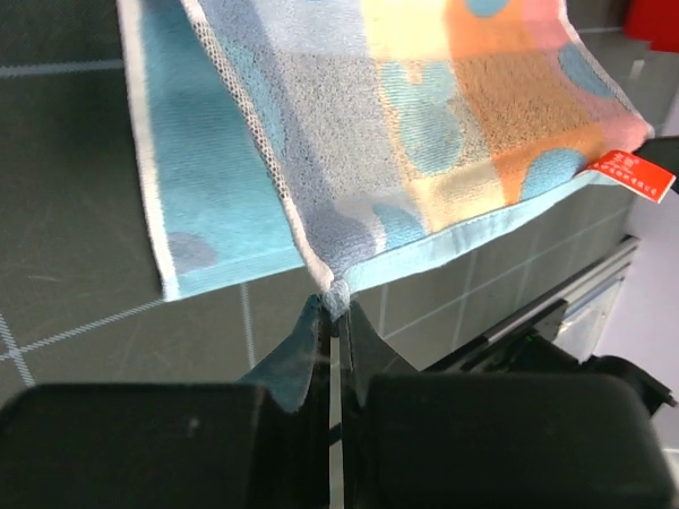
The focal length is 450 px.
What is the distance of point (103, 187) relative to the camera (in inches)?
7.04

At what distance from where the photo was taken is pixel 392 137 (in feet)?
0.66

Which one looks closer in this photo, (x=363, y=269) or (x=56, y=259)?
(x=363, y=269)

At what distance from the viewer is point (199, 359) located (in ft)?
0.81

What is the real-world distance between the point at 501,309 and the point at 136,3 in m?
0.43

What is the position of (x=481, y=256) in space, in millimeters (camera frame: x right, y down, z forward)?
(126, 2, 392)

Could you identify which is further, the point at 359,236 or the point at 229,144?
the point at 229,144

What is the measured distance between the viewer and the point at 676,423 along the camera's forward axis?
1.309ft

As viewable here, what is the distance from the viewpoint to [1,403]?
0.631 ft

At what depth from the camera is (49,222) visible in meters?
0.17

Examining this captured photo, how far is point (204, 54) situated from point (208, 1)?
21 millimetres

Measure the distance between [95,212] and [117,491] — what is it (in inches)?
6.97

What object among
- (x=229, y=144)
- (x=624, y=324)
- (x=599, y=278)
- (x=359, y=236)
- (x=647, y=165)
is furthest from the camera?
(x=624, y=324)

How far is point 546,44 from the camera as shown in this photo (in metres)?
0.26

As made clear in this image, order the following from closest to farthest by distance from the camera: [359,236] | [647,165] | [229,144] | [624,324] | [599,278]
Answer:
[359,236] → [229,144] → [647,165] → [599,278] → [624,324]

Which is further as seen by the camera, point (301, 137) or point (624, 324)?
point (624, 324)

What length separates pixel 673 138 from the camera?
0.23 metres

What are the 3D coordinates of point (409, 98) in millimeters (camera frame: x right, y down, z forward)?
(34, -75, 213)

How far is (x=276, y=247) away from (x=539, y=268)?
35.5cm

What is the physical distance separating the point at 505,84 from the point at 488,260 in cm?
19.8

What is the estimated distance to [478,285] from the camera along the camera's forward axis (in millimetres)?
414

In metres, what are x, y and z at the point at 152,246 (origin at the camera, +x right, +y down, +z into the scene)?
(-0.085, -0.004, 0.202)

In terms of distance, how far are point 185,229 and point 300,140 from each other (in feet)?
0.24
